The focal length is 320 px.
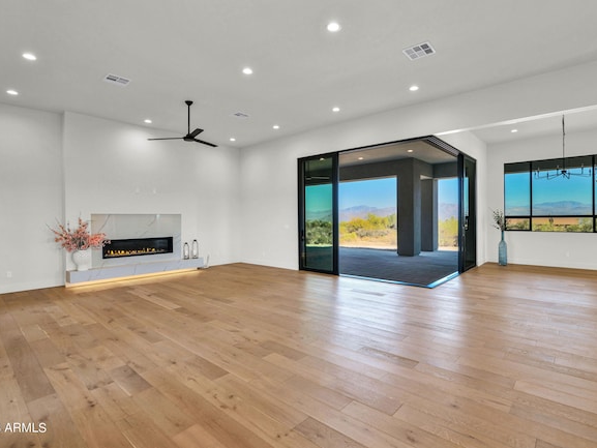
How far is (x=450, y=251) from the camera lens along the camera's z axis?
11.9 meters

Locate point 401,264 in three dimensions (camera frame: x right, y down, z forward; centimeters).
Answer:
(289, 113, 885)

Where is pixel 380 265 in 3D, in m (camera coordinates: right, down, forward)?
(2.24, 1.13, 8.67)

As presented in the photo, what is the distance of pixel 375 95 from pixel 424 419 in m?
4.83

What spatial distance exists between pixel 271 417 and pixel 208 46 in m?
3.96

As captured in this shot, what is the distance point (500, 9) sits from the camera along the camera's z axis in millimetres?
3161

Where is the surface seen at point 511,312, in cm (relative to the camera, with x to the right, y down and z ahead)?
(284, 119, 420)

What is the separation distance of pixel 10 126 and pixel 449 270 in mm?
9508

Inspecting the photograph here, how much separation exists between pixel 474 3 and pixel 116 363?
4.81 m

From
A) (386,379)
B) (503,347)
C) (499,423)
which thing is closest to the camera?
(499,423)

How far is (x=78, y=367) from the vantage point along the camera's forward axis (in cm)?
284

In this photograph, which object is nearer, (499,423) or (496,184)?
(499,423)

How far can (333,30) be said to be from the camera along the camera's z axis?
3.55 meters

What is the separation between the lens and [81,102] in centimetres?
575

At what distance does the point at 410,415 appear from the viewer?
81.9 inches

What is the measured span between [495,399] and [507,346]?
45.2 inches

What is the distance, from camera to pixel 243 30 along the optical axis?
356 cm

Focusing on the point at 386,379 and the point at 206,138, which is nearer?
the point at 386,379

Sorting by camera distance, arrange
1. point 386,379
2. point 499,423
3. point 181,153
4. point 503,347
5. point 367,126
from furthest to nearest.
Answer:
point 181,153 > point 367,126 > point 503,347 > point 386,379 > point 499,423

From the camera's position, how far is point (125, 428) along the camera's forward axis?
200 cm

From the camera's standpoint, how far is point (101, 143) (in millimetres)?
6692

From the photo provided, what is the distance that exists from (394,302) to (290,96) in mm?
3809

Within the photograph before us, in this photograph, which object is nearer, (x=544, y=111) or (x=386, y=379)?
(x=386, y=379)
